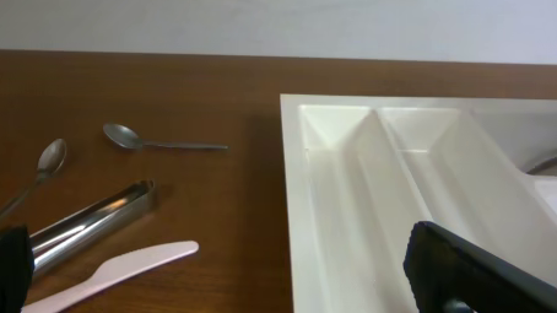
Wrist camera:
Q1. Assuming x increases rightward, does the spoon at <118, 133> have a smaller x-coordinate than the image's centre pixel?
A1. yes

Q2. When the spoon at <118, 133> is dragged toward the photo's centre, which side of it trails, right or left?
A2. left

